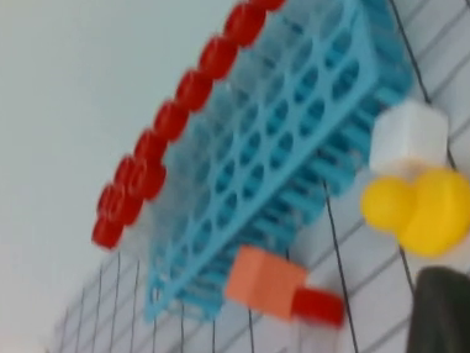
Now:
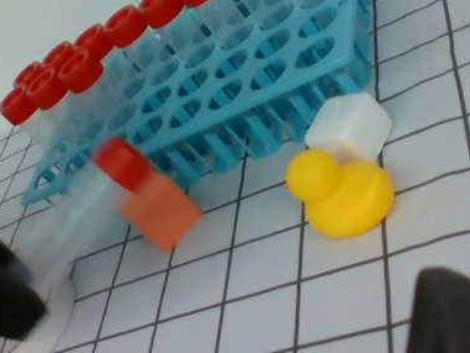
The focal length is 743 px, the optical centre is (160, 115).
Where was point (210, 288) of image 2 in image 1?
[341, 347]
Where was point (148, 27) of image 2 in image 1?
[190, 114]
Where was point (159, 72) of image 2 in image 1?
[219, 148]
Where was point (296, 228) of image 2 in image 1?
[398, 258]
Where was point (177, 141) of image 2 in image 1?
[257, 210]
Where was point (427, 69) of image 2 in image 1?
[461, 50]
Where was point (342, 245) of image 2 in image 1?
[445, 260]
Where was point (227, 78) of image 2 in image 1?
[279, 132]
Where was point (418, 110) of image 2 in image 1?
[468, 94]
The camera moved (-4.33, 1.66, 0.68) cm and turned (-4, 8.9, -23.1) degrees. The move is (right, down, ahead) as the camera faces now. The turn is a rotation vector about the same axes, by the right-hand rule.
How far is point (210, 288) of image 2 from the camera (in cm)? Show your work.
Match in image 1: (341, 347)
Lens distortion: small
Corrected for the turn = (341, 347) rotated by (4, -8.9, 23.1) degrees = (132, 317)
Shift in x = 132 - 210 = -78 px
Pixels from centre = 132 - 160 = -28 px
Depth = (focal length * move right - pixels from centre * move ahead) / shift = (743 * (-4.33) - (-28) * 0.68) / (-78) = (-3217.19 - (-19.04)) / (-78) = -3198.15 / (-78) = 41.0 cm
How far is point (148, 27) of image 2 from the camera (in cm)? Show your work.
Match in image 1: (190, 114)
Lens distortion: small
Corrected for the turn = (190, 114) rotated by (4, -8.9, 23.1) degrees = (86, 52)
Shift in x = 86 - 148 = -62 px
Pixels from centre = 86 - 160 = -74 px
Depth = (focal length * move right - pixels from centre * move ahead) / shift = (743 * (-4.33) - (-74) * 0.68) / (-62) = (-3217.19 - (-50.32)) / (-62) = -3166.87 / (-62) = 51.1 cm
